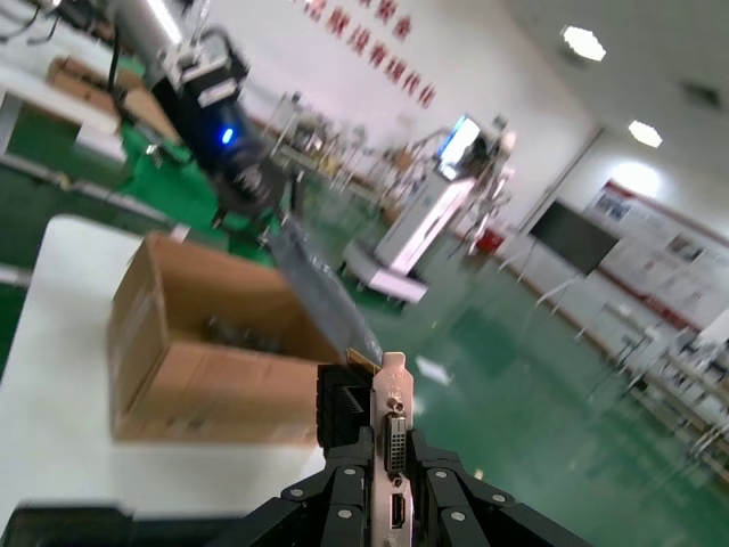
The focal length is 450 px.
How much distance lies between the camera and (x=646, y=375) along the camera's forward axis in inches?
235.74

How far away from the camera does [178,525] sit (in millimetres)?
346

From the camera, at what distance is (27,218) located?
1953mm

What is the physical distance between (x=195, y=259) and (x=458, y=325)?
3787 millimetres

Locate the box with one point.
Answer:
(195, 343)

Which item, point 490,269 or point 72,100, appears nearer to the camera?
point 72,100

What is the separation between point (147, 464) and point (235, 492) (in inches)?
4.45

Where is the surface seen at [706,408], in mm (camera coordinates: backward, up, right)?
(-5422, -1624, 4177)

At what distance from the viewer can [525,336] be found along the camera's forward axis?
5459 millimetres

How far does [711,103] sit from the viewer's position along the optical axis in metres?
5.270

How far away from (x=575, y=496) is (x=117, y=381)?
9.779ft

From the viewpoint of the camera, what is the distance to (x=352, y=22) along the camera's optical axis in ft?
21.071

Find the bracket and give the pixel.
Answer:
(393,450)

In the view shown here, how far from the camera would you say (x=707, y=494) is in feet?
14.262

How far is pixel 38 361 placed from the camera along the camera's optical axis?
563mm

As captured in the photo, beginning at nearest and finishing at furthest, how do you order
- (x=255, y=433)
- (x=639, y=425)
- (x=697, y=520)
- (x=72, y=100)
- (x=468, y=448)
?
(x=255, y=433), (x=72, y=100), (x=468, y=448), (x=697, y=520), (x=639, y=425)

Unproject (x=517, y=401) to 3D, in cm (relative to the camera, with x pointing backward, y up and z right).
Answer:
(-352.3, -99.2, 119.4)

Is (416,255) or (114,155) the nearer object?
(114,155)

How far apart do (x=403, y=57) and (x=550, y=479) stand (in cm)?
619.0
